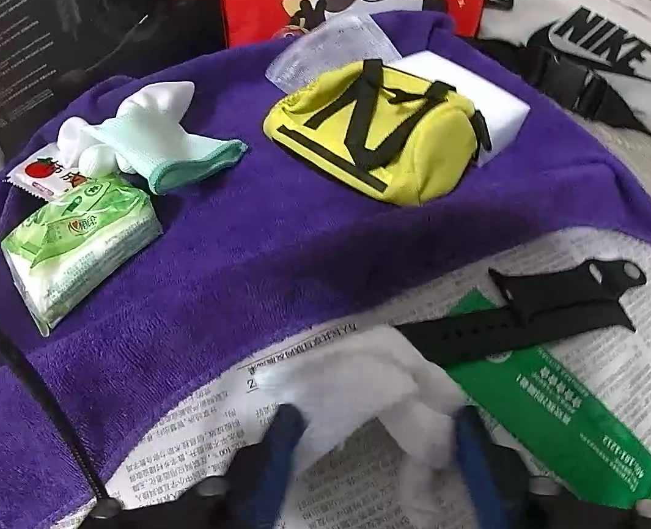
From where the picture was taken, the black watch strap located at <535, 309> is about 14 cm away.
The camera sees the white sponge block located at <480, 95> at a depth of 19 cm.
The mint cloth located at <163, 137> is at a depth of 18 cm.
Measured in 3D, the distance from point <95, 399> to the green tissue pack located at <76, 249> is 7 cm.
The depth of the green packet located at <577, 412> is 11 cm.
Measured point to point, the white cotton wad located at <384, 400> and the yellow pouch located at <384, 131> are 13 cm apart.
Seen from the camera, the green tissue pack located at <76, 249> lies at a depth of 14 cm.
